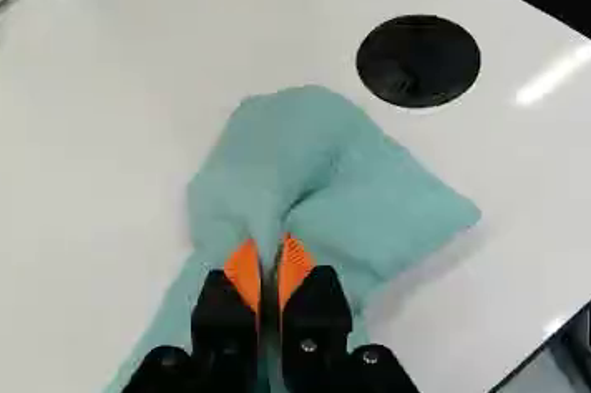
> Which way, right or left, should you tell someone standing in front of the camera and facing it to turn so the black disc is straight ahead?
left
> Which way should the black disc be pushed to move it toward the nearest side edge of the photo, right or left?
right
